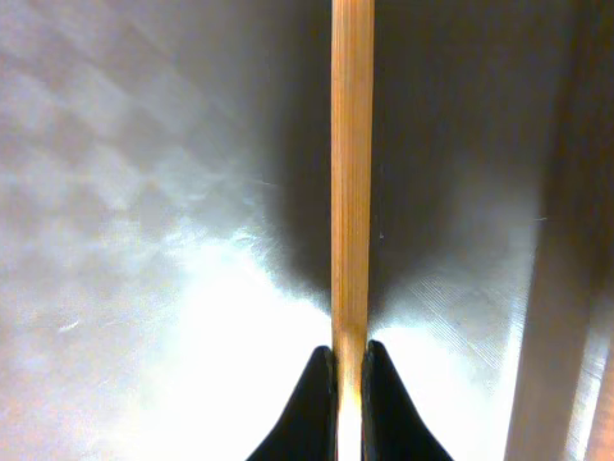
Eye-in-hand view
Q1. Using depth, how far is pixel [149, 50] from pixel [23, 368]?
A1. 10.0 cm

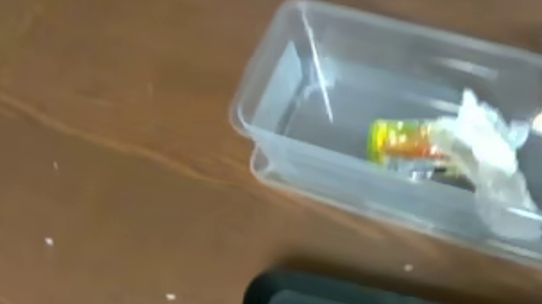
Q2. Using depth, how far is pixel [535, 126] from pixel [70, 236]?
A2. 44.2 cm

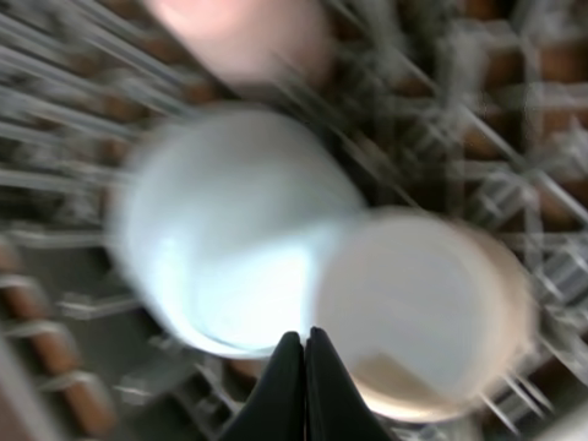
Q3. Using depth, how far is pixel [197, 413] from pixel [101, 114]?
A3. 23.6 cm

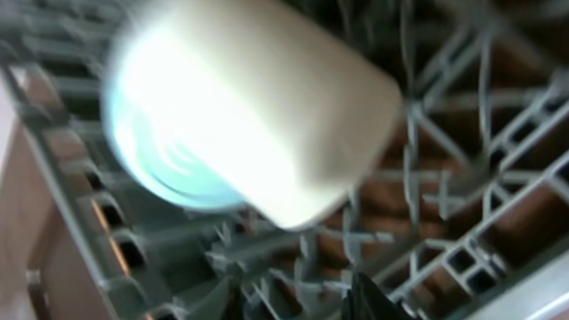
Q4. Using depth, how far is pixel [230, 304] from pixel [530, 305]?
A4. 16.2 cm

